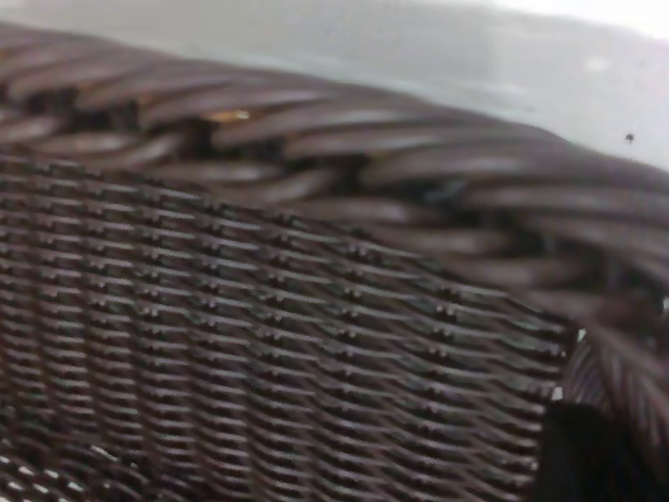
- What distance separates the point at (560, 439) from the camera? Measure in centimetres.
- That's 11.5 cm.
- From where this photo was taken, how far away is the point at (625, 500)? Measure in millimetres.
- Estimated at 96 mm.
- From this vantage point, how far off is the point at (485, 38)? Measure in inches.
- Roughly 7.5 in.
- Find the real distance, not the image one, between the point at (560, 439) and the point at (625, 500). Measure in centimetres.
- About 1.9 cm, straight-line.
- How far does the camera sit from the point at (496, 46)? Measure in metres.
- I'd estimate 0.190 m.
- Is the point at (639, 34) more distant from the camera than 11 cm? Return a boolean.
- true
